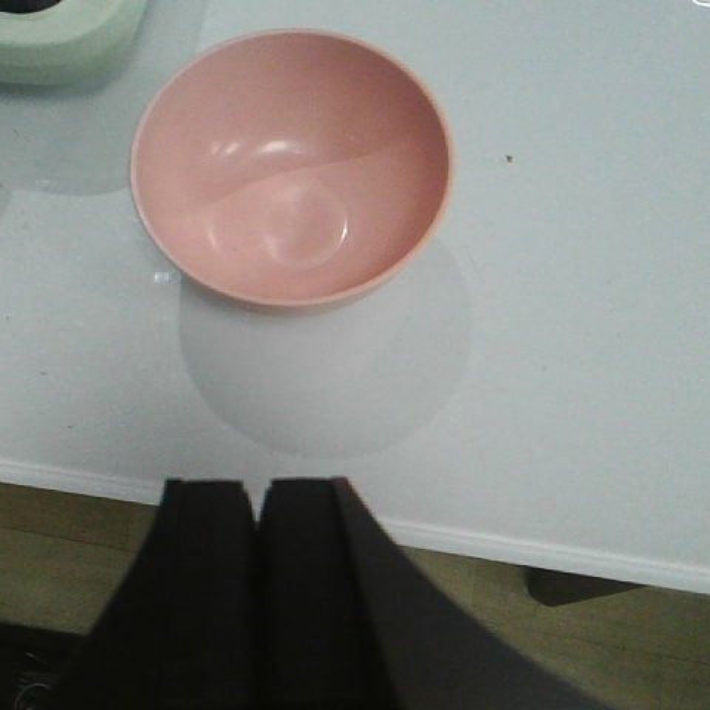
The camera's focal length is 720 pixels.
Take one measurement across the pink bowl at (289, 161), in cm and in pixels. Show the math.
Actual span ≈ 13.3 cm
Opposite edges: (132, 167), (448, 167)
Span in pixels = 448 - 132 = 316 px
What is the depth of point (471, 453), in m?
0.309
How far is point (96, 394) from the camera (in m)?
0.327
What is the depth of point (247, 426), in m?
0.318
